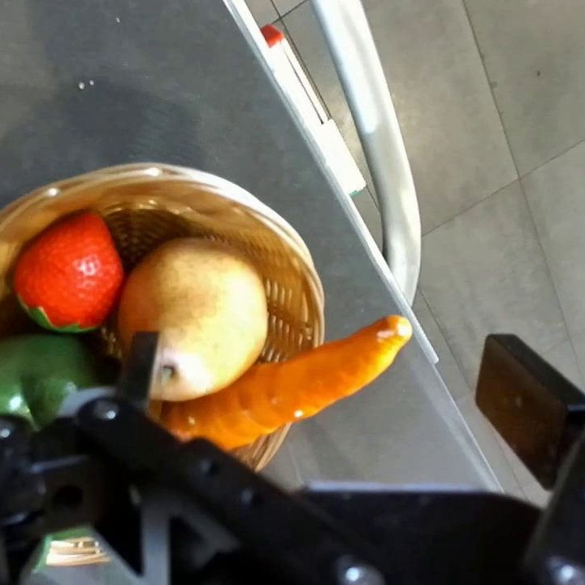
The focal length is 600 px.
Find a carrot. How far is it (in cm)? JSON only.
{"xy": [294, 386], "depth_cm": 22.2}
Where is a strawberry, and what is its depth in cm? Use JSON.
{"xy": [71, 272], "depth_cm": 22.0}
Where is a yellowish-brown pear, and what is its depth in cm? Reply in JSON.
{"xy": [192, 305], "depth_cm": 21.8}
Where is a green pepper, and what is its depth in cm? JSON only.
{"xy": [26, 377], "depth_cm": 21.8}
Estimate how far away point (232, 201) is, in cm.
21.3
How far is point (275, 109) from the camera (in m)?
0.253
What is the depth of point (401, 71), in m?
1.166
